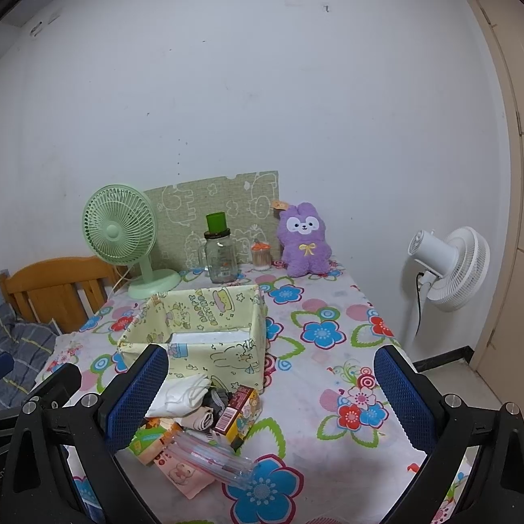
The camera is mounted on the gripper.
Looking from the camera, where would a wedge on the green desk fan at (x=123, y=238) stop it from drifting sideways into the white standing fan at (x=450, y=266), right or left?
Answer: Right.
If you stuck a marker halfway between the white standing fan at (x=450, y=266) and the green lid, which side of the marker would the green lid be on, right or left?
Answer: Left.
